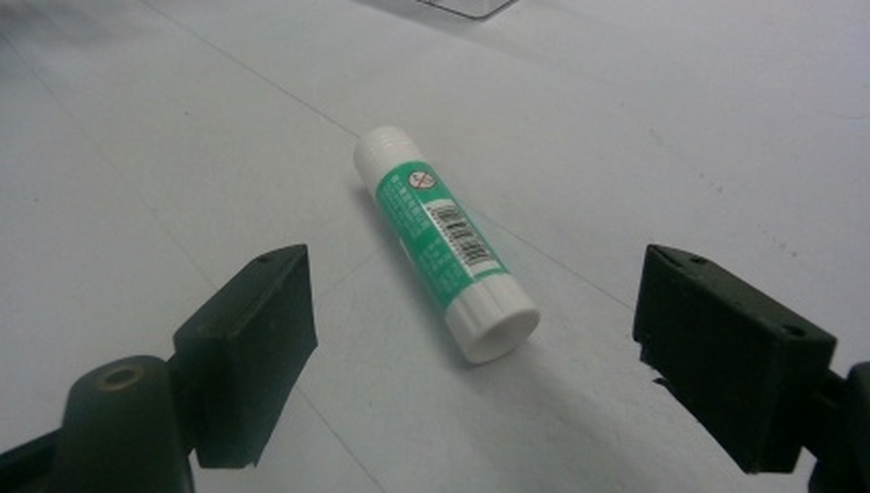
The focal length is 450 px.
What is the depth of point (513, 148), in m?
0.20
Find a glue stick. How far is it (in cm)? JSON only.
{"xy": [446, 241], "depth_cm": 13.9}
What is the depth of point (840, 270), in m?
0.15
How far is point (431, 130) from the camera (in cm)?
21.5
